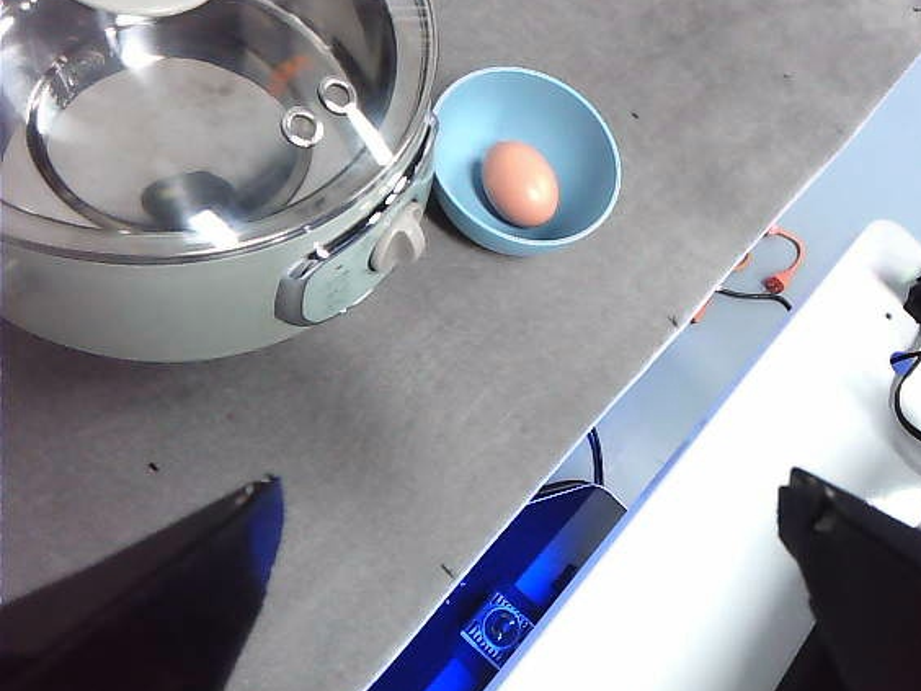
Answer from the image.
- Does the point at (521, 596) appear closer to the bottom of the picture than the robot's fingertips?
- Yes
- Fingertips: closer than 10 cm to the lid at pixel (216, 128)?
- No
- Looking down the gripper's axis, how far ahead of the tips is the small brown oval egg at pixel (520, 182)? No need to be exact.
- 36 cm
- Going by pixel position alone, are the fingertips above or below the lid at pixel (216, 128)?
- Below
